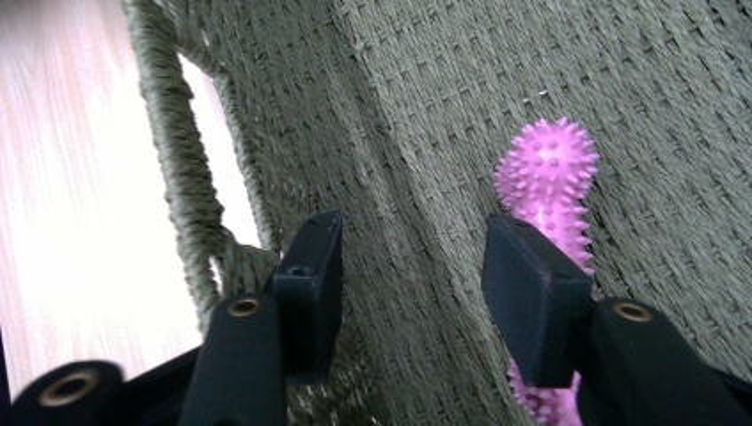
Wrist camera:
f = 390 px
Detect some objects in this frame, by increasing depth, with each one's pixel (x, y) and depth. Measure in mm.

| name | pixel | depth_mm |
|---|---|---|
| pink spiky dog toy | [550, 167] | 162 |
| green woven basket | [398, 118] | 217 |

